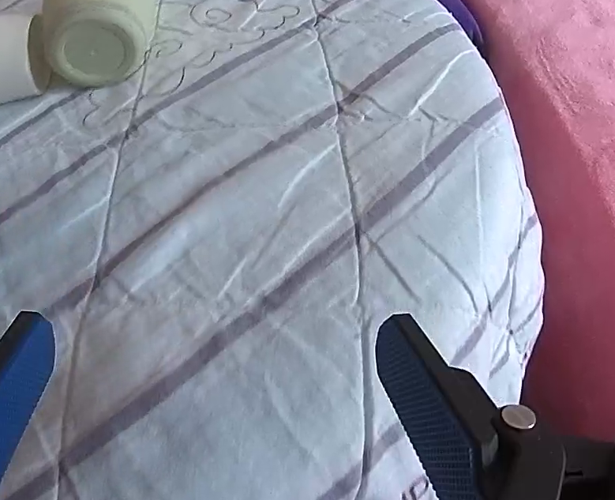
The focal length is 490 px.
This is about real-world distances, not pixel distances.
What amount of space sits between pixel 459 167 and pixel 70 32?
0.701 ft

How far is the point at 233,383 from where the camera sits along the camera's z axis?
0.529 feet

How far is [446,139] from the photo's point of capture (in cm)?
22.7

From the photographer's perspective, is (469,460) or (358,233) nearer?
(469,460)

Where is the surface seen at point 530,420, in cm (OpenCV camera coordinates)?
(4.4, 3.3, 8.2)

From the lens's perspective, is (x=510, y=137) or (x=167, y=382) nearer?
(x=167, y=382)

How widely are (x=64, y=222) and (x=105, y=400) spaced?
9.0 cm

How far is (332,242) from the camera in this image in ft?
0.636

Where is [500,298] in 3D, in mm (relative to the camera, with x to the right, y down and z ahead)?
(88, 23, 210)

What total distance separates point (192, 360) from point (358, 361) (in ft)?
0.190

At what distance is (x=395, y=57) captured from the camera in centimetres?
26.3

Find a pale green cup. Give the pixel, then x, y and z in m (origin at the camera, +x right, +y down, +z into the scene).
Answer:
[103, 9], at (-0.106, -0.129, 0.221)

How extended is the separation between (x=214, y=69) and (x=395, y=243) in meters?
0.148

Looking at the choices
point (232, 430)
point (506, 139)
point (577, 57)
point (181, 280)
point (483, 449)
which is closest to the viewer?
point (483, 449)

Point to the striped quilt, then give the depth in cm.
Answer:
[222,164], 21.7 cm

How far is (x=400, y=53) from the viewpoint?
26.6 cm

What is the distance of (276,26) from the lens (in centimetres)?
28.6

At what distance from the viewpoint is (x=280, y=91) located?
0.247 metres

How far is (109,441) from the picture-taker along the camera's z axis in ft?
0.485
